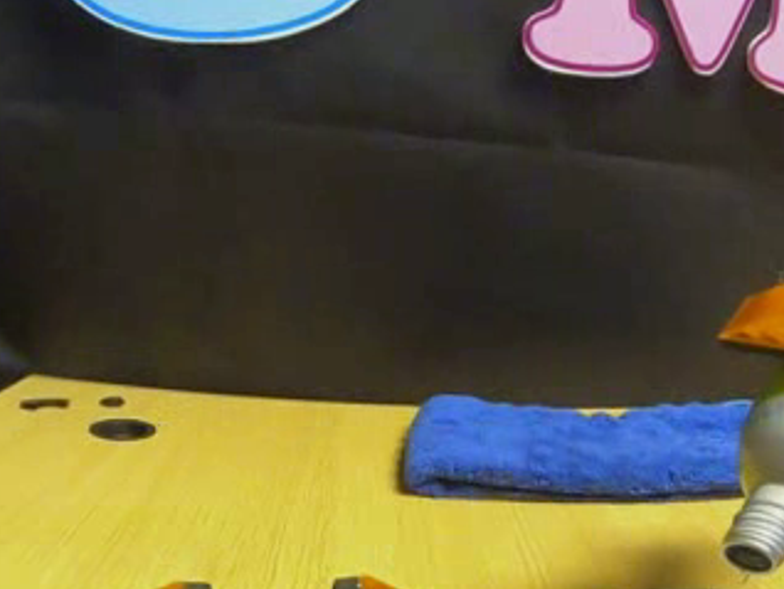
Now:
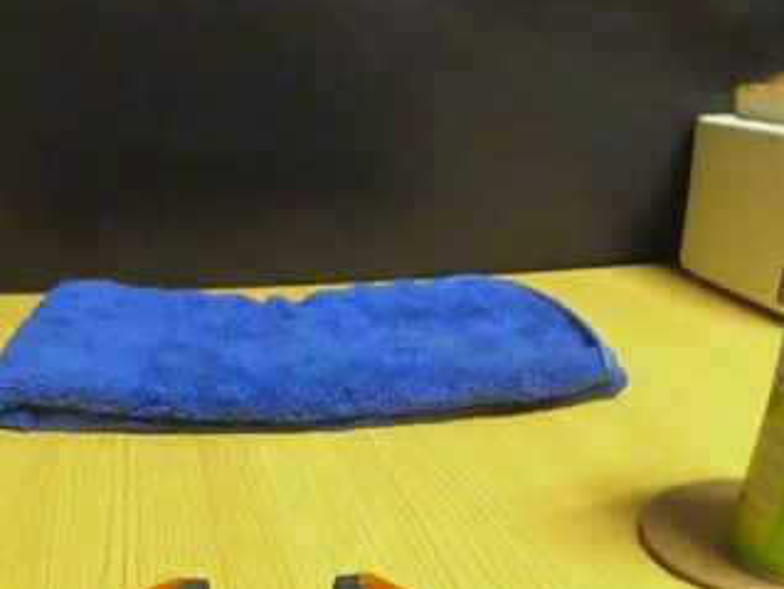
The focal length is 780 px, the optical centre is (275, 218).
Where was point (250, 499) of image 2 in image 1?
[610, 552]
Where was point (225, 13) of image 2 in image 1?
[582, 192]
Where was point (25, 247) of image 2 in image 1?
[395, 370]
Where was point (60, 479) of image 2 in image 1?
[475, 533]
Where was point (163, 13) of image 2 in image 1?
[537, 190]
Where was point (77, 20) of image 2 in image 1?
[473, 193]
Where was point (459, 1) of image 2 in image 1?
[751, 183]
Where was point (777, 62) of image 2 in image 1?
out of view
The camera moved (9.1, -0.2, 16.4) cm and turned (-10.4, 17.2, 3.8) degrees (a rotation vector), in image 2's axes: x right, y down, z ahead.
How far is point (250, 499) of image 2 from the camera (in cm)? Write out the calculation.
In image 1: (610, 552)
Lens distortion: too large to triangulate
Depth by eye ≈ 31.5 cm
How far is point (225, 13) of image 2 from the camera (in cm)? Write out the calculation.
In image 1: (582, 192)
Lens distortion: too large to triangulate
Depth by eye ≈ 49.3 cm
